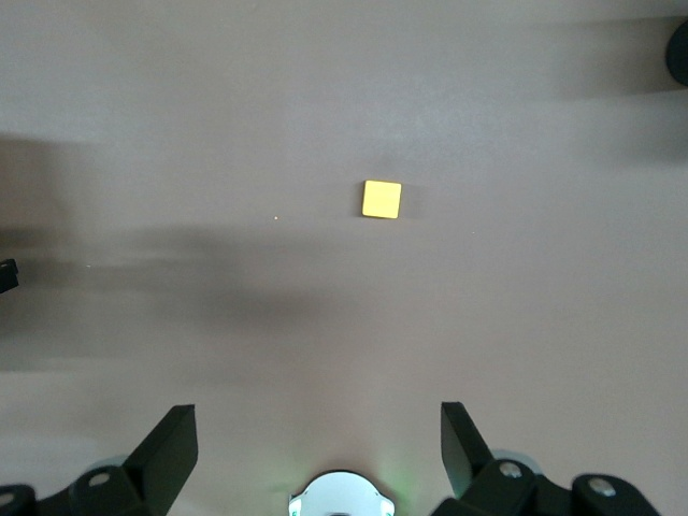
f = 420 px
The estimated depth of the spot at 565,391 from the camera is sixty-nine centimetres.
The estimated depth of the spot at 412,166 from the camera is sixty-two centimetres.
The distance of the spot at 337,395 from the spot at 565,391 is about thirty-eight centimetres.
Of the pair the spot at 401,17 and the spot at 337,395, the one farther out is the spot at 337,395.
